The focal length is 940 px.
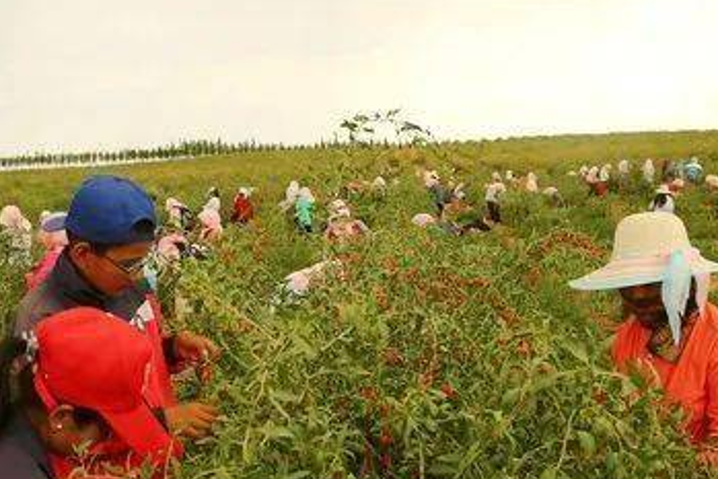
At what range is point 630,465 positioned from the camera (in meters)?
1.45

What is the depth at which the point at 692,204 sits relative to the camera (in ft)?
62.2

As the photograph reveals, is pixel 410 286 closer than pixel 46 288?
Yes

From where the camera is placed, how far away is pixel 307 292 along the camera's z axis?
227 cm

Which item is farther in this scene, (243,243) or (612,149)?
(612,149)

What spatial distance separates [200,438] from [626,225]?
1.55 meters

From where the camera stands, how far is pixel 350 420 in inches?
62.5

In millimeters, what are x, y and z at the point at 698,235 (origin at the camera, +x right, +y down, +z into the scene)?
(5762, -64, 16063)

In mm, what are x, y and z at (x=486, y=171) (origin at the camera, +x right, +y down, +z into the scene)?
(3507, -1860, 26012)

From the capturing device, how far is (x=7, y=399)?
1875mm

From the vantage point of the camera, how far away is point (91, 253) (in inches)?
112

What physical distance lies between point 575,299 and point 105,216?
5.28m

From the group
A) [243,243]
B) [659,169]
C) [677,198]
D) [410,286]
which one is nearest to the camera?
[410,286]

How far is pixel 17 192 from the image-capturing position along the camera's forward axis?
33.3 m

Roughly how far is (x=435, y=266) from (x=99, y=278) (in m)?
1.14

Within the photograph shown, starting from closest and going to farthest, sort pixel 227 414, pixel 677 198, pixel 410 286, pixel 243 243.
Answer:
1. pixel 227 414
2. pixel 410 286
3. pixel 243 243
4. pixel 677 198

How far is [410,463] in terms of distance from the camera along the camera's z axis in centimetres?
150

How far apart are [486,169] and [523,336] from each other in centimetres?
2570

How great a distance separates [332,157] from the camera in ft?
9.62

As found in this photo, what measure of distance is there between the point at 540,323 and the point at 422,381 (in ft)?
1.35

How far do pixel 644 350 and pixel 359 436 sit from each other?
1560 millimetres

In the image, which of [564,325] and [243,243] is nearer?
[564,325]

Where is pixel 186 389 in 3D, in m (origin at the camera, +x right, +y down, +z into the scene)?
(-0.48, 0.42, 2.61)
